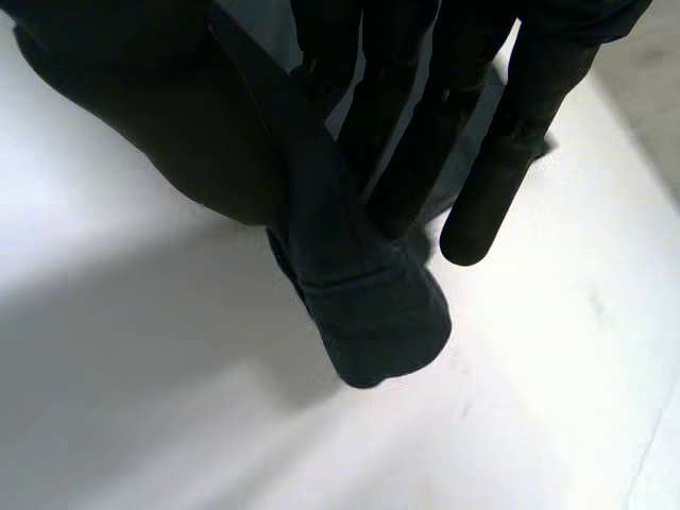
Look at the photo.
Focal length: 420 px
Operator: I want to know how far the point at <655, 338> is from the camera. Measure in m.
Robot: About 0.419 m.
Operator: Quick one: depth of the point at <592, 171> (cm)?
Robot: About 49.1 cm.
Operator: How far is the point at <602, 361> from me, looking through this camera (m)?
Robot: About 0.352 m.
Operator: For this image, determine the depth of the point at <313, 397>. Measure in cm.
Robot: About 20.4 cm.
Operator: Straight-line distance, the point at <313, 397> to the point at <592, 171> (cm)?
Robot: About 45.7 cm.
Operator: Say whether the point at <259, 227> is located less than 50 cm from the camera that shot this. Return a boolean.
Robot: True
